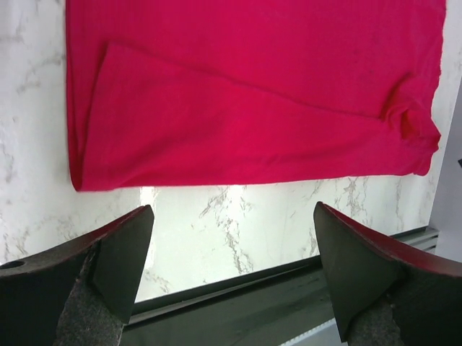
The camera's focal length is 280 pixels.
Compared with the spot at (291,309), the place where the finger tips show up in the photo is higher.
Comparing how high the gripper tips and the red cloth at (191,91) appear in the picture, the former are lower.
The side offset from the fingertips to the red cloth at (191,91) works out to 42 millimetres left.
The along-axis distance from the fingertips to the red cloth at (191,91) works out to 168 millimetres.
